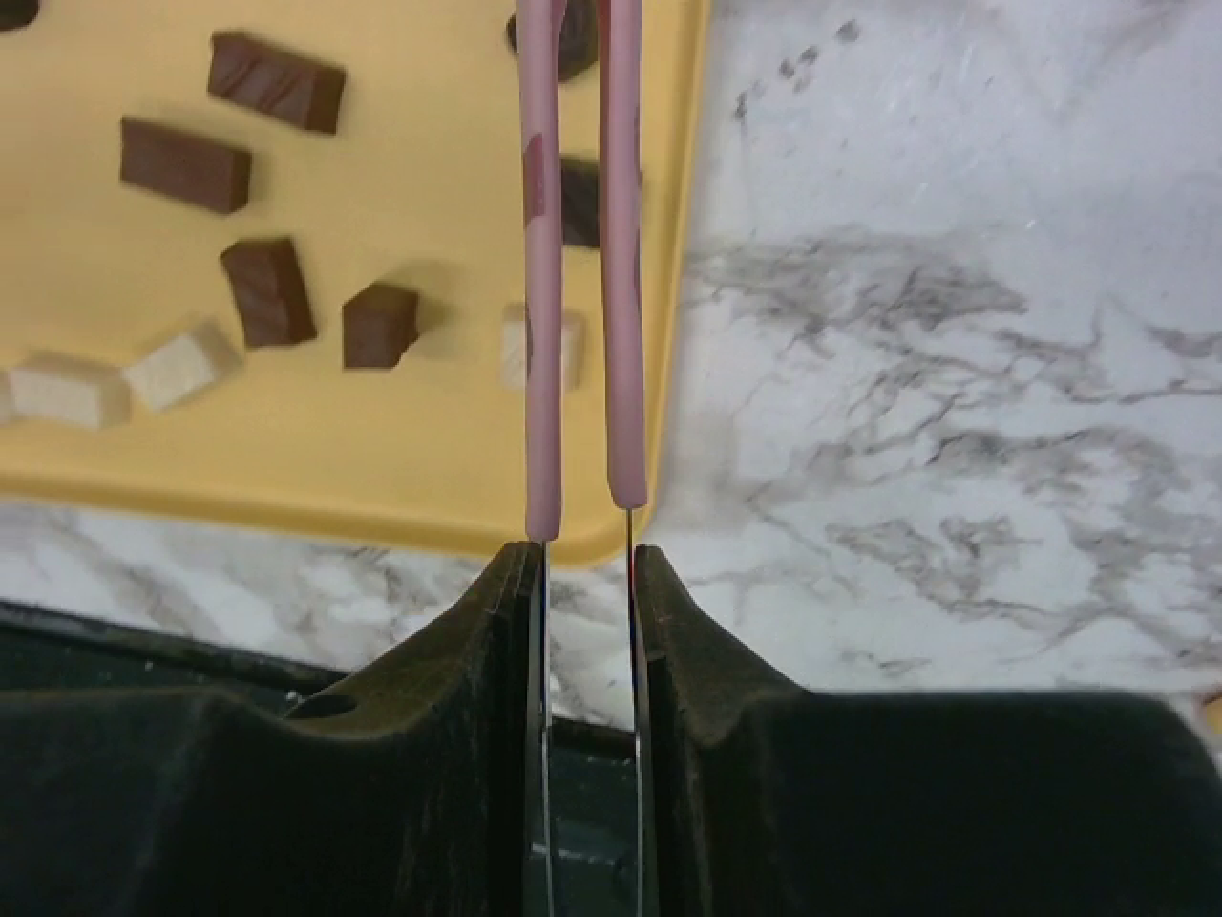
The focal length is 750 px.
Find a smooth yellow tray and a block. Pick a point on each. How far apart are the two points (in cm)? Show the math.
Smooth yellow tray: pixel (401, 457), depth: about 28.3 cm
Block: pixel (69, 390), depth: about 27.0 cm
Offset in the image plane: about 12.1 cm
Depth offset = 28.3 - 27.0 = 1.3 cm
Total distance = sqrt(offset in the image plane^2 + depth offset^2) = sqrt(12.1^2 + 1.3^2) = 12.2 cm
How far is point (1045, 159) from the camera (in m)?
0.222
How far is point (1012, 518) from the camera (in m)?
0.270
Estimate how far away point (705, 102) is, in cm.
22.5
